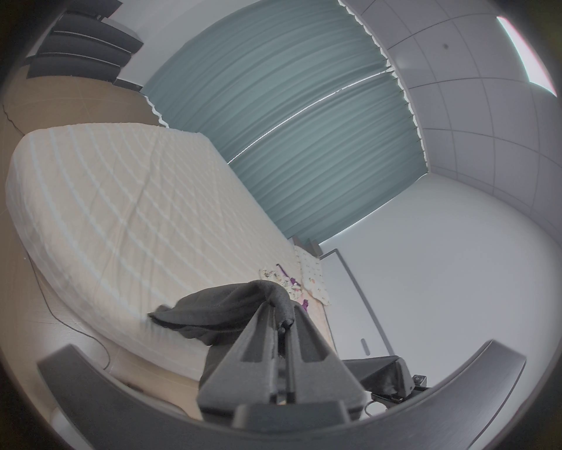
Identify the one closer to the camera: the spot at (x=171, y=304) or the spot at (x=407, y=239). The spot at (x=171, y=304)
How far does the camera sit from the spot at (x=341, y=287) (cm)? 150 cm
Which is nearer to us in this shot, the spot at (x=159, y=214) or the spot at (x=385, y=187)? The spot at (x=159, y=214)
How much farther than the spot at (x=401, y=256) is the spot at (x=338, y=200) from the camera (cm)? 68 cm
